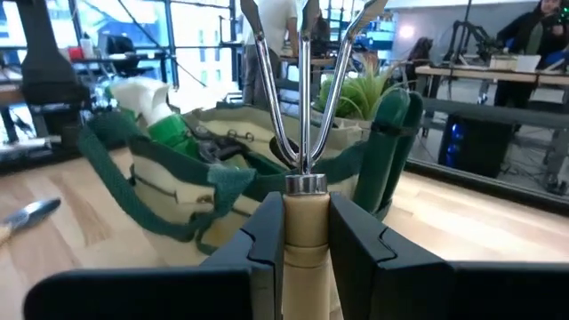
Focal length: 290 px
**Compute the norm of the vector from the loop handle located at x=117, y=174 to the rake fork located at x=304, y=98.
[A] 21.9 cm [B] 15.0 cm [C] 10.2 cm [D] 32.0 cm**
B

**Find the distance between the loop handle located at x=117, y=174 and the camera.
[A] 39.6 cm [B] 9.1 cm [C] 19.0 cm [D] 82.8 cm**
C

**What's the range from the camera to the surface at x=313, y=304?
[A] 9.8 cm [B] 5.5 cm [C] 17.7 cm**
A

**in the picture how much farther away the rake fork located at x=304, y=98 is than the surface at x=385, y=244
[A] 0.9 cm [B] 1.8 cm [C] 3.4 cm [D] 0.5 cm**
C

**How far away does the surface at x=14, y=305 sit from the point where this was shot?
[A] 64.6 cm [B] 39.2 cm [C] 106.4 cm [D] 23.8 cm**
D

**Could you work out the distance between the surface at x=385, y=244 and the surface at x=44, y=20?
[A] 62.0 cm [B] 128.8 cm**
A

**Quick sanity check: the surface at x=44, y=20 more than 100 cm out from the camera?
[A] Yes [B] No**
B

